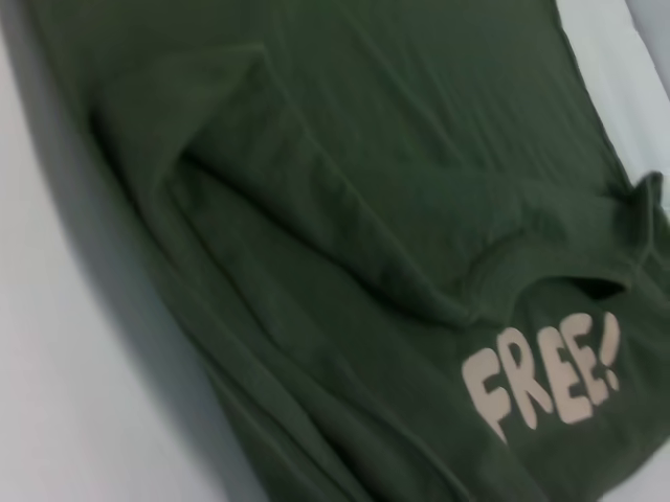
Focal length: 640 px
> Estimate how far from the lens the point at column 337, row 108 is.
30.6 cm
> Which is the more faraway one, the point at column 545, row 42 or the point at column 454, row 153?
The point at column 545, row 42
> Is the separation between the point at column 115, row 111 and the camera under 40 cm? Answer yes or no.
Yes
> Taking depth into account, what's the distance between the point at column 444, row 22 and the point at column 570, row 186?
15.7 cm
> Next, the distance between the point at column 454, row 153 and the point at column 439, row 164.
2.1 cm
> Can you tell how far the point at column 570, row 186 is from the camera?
47.8 cm
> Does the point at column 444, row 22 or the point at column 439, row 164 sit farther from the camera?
The point at column 444, row 22
